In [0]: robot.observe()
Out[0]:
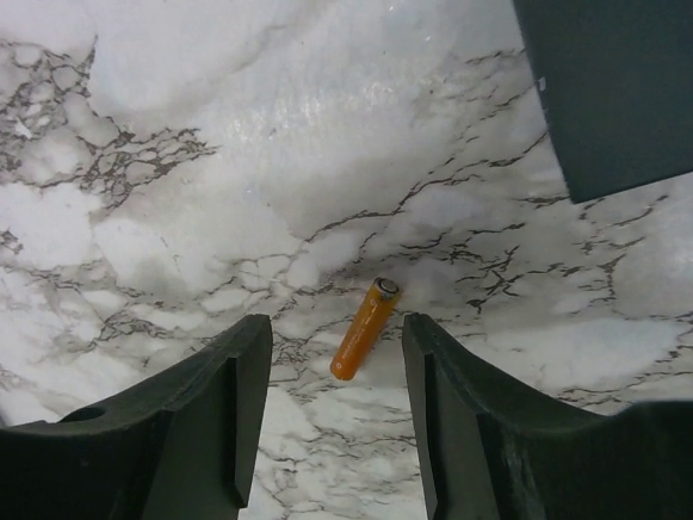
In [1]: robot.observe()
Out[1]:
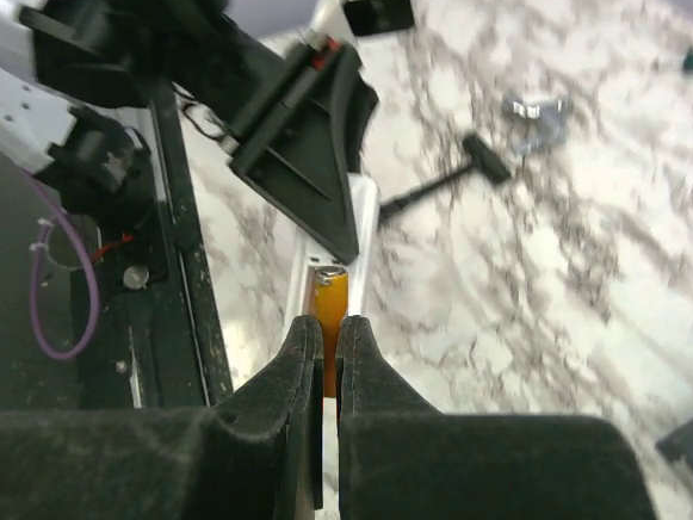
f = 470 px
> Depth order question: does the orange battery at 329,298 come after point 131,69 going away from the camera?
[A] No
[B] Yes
[A] No
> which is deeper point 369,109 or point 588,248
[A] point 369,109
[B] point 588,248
[B] point 588,248
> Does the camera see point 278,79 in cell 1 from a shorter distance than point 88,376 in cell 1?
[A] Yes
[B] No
[A] Yes
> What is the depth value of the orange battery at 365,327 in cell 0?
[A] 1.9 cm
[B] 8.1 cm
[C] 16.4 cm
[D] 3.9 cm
[C] 16.4 cm
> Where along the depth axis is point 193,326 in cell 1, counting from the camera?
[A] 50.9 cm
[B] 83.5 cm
[A] 50.9 cm
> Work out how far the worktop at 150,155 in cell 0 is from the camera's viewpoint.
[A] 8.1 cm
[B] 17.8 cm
[B] 17.8 cm
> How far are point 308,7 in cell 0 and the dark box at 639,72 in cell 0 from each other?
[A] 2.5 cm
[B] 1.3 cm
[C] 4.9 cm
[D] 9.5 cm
[D] 9.5 cm
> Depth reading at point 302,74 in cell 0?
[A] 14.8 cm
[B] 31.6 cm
[A] 14.8 cm
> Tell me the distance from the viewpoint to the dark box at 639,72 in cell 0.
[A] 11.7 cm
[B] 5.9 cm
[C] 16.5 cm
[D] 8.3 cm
[D] 8.3 cm
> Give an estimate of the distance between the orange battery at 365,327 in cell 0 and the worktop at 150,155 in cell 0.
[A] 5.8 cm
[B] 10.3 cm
[B] 10.3 cm
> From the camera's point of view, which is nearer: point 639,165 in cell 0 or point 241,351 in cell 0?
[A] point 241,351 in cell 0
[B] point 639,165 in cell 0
[B] point 639,165 in cell 0
